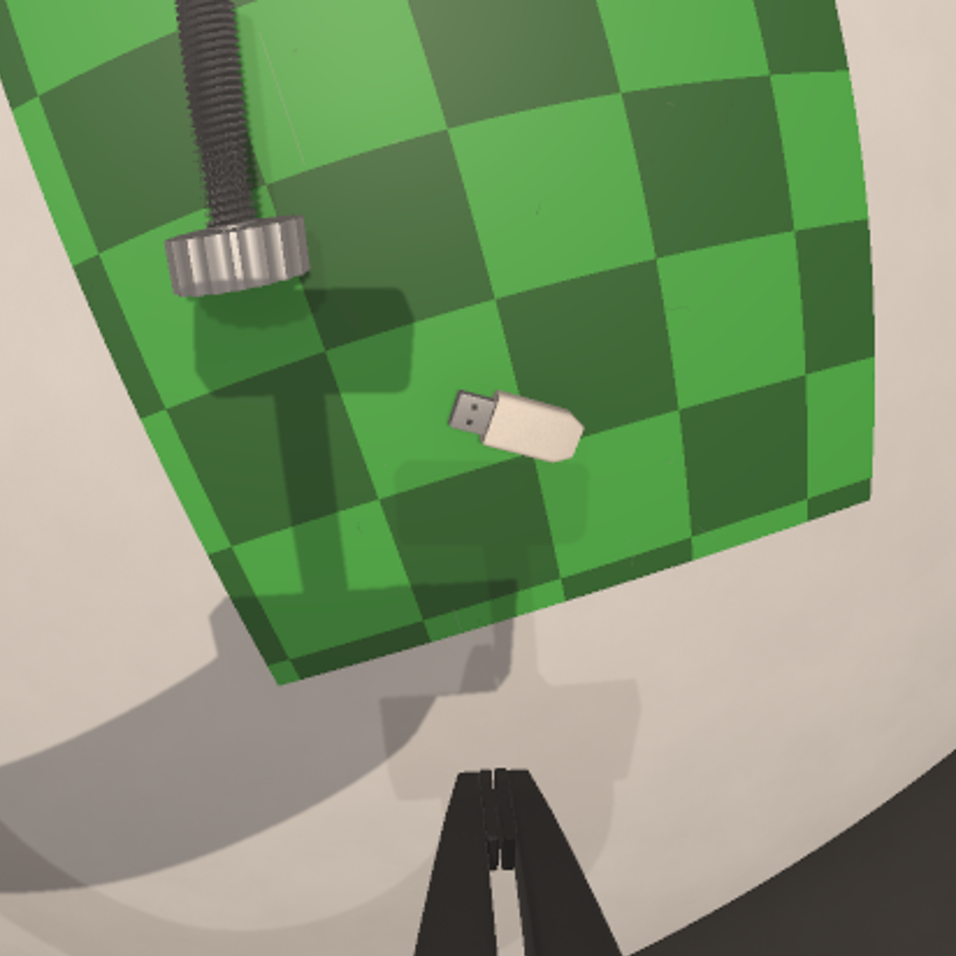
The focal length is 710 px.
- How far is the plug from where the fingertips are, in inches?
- Distance is 5.0 inches.
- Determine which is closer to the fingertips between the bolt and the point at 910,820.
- My pick is the bolt.
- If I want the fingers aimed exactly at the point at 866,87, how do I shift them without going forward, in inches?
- 5.6 inches to the right and 6.9 inches up.
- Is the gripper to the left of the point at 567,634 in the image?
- yes
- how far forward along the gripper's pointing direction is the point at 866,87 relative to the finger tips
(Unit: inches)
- 4.8 inches forward.
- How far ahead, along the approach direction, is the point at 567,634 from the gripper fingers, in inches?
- Still 5.7 inches.
